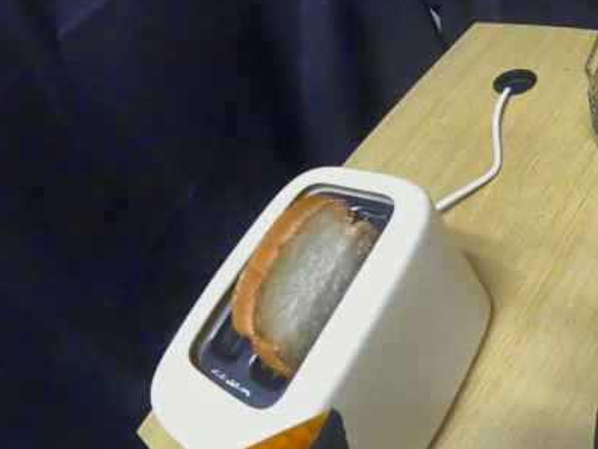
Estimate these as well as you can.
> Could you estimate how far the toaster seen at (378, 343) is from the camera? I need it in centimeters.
24.1 centimetres
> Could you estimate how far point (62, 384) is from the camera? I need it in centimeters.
75.8 centimetres
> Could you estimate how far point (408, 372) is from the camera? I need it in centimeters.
27.0 centimetres
